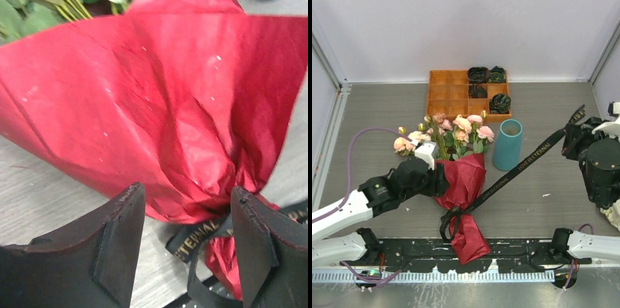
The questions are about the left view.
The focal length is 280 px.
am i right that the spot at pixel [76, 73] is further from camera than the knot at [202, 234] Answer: no
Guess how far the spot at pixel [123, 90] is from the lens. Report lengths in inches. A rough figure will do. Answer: 7 inches from the camera.
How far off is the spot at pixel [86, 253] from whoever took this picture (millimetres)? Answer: The depth is 69 millimetres.
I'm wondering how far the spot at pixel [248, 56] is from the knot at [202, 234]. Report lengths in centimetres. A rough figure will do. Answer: That's roughly 16 centimetres.
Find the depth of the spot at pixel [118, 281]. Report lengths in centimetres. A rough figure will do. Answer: Somewhere near 10 centimetres.
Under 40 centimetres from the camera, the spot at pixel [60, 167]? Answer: yes
